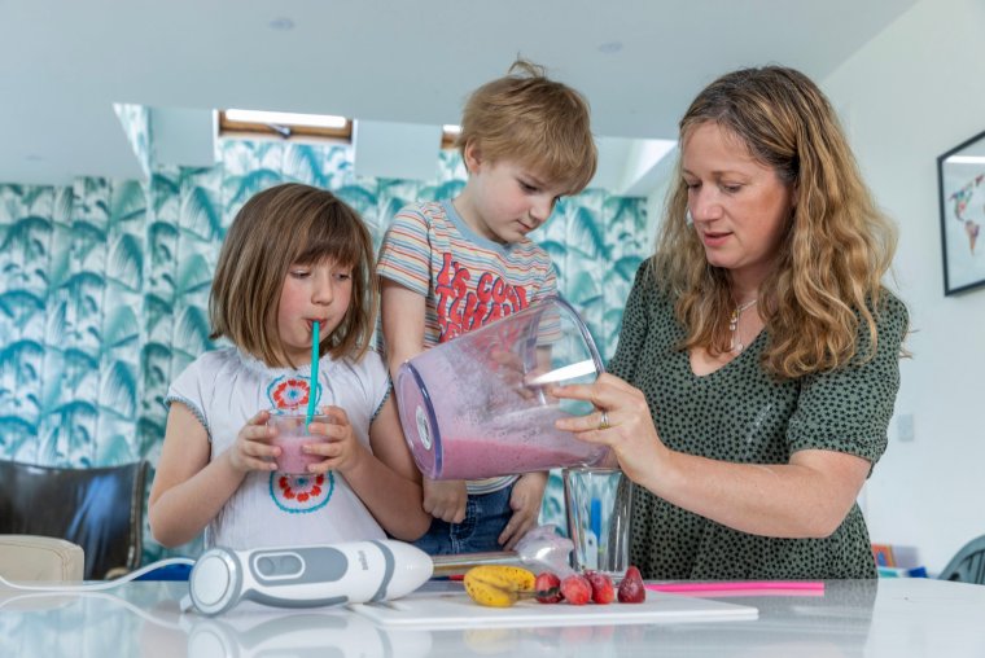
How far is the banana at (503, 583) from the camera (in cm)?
89.0
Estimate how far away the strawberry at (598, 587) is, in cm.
91.2
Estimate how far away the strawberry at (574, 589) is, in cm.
90.2
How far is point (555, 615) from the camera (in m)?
0.839
